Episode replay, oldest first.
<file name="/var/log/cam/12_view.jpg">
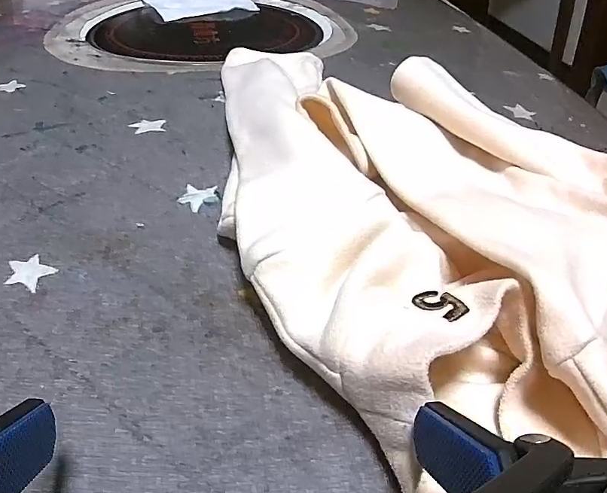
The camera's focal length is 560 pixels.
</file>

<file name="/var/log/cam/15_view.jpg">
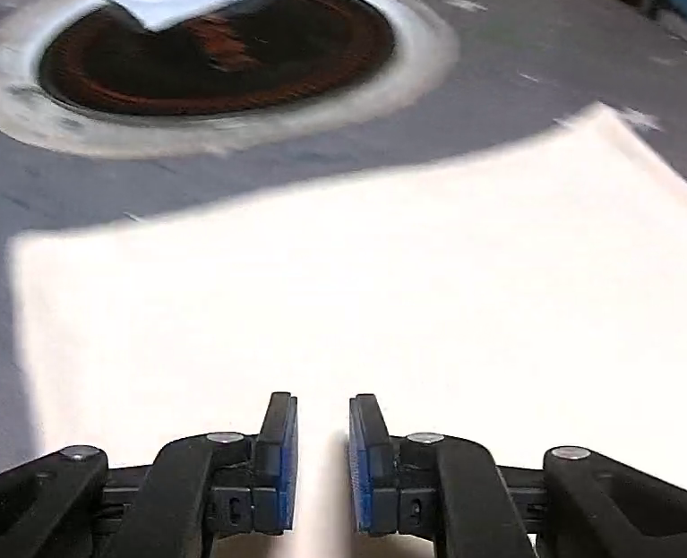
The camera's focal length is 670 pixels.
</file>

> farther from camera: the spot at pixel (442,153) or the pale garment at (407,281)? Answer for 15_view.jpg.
Between the spot at pixel (442,153) and the pale garment at (407,281), the object deeper in the scene is the spot at pixel (442,153).
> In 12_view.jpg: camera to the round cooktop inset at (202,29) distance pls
The round cooktop inset at (202,29) is at a depth of 53.0 cm.
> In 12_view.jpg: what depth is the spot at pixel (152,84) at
The spot at pixel (152,84) appears at a camera distance of 39.2 cm.
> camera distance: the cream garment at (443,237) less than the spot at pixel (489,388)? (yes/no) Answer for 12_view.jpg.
No
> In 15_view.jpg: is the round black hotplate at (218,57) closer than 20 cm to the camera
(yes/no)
No
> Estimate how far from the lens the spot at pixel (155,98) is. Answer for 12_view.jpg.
Looking through the camera, the spot at pixel (155,98) is about 37.4 cm away.
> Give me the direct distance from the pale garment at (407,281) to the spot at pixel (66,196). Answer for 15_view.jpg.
The straight-line distance between the pale garment at (407,281) and the spot at pixel (66,196) is 15.2 cm.
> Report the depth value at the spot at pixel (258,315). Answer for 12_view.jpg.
The spot at pixel (258,315) is at a depth of 21.7 cm.
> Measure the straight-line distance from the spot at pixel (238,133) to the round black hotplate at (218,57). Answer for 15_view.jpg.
The direct distance between the spot at pixel (238,133) and the round black hotplate at (218,57) works out to 9.4 cm.
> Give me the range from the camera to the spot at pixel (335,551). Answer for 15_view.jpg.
In camera coordinates, the spot at pixel (335,551) has a depth of 16.0 cm.
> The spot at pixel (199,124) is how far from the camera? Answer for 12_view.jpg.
The z-distance from the camera to the spot at pixel (199,124) is 34.3 cm.
